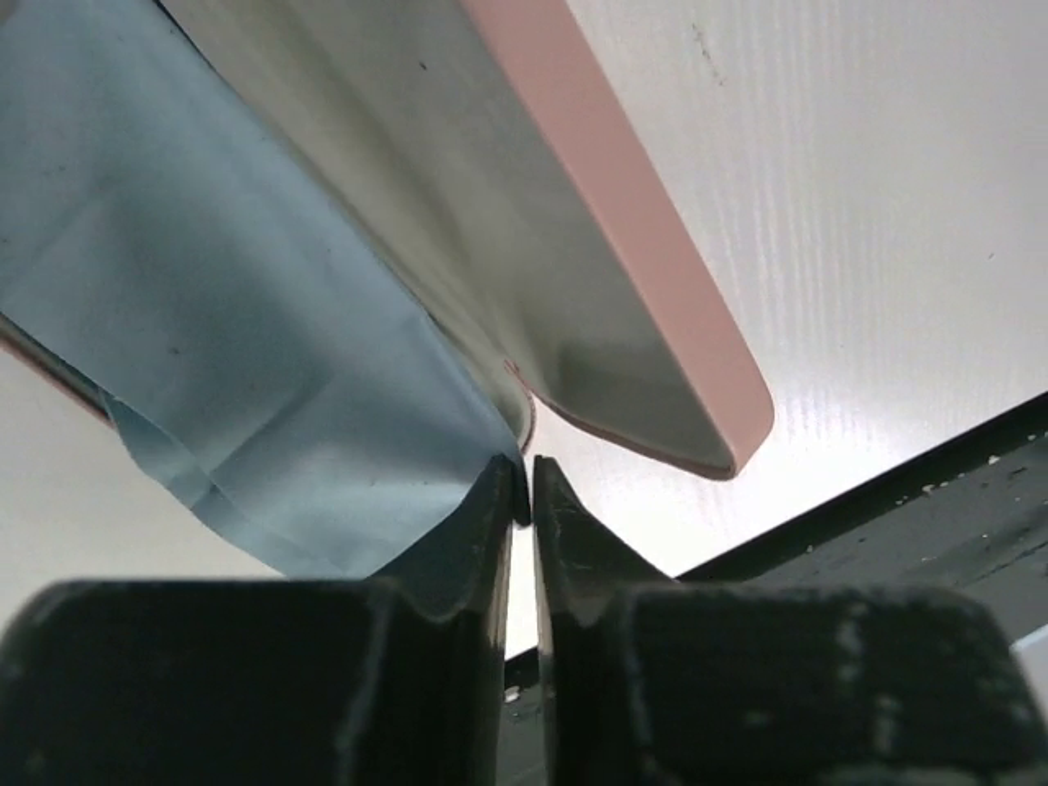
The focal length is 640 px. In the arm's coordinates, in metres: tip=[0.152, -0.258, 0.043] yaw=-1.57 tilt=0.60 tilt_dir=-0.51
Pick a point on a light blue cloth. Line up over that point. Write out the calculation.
Light blue cloth: at (285, 388)
Spot straight below the gripper: (496, 437)
Offset right in the image ≈ -0.050 m
Offset up in the image ≈ 0.016 m
Image right, in the arm's axes = (cos(yaw), sin(yaw)) = (cos(-1.57), sin(-1.57)) = (0.001, -1.000)
Image up, in the arm's axes = (-sin(yaw), cos(yaw)) = (1.000, 0.001)
Move = offset right × image right + offset up × image up = -0.050 × (0.001, -1.000) + 0.016 × (1.000, 0.001) = (0.016, 0.050) m
New position = tip + move = (0.152, -0.258) + (0.016, 0.050) = (0.168, -0.208) m
Length of the move = √(0.016² + 0.050²) = 0.052 m
Already lined up (within 0.02 m)? 0.052 ≥ 0.02, so no
